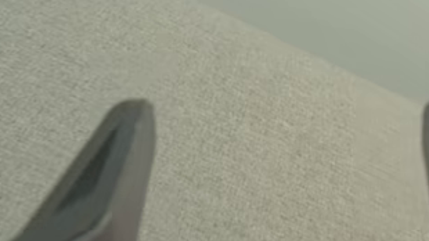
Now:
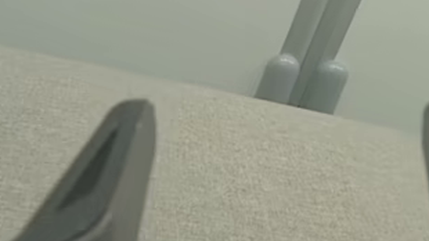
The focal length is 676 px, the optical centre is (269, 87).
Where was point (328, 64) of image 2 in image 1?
out of view
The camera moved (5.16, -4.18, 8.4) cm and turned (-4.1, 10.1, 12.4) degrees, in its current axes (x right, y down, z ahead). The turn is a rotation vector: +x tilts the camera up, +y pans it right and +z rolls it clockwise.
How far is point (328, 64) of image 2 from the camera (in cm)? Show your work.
Match in image 1: out of view, so can't triangulate
Depth by eye ~ 77.3 cm
